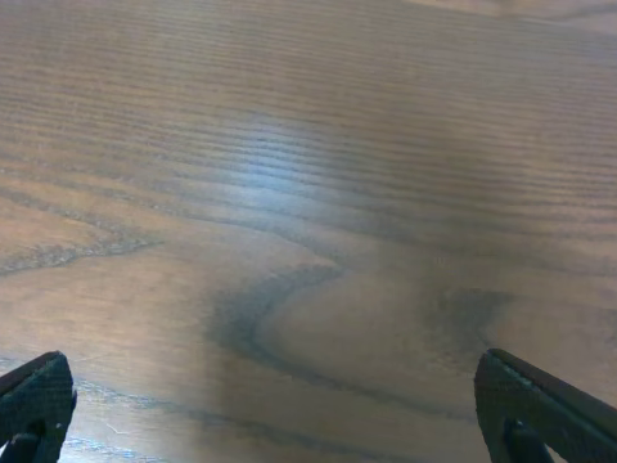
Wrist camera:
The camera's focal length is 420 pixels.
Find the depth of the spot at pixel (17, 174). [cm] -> Approx. 17.8 cm
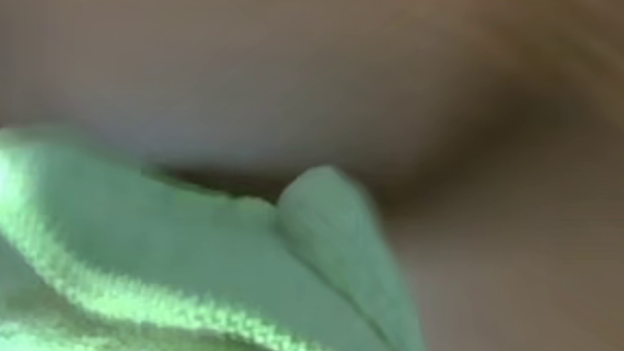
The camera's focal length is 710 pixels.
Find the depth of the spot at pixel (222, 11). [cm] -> Approx. 37.4 cm
